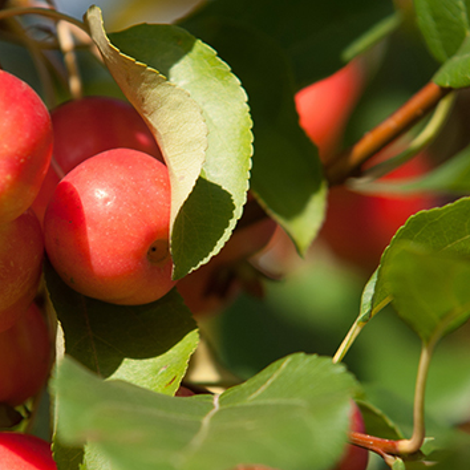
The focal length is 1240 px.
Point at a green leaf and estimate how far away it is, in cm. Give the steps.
Location: (209, 428)
Edge pixels: (60, 438), (347, 420)
Apparent size = sqrt((347 - 60)^2 + (438 - 420)^2) = 288 px
Physical size: about 4.2 cm
Distance = focal length * physical size / apparent size = 1240 * 4.2 / 288 = 18.1 cm
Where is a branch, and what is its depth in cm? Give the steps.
Location: (384, 133)
Edge pixels: (328, 179), (441, 86)
Apparent size = sqrt((441 - 328)^2 + (179 - 86)^2) = 146 px
Physical size: about 3.4 cm
Distance = focal length * physical size / apparent size = 1240 * 3.4 / 146 = 28.9 cm
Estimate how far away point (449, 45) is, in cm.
27.8
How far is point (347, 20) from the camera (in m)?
0.318
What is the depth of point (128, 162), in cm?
22.8
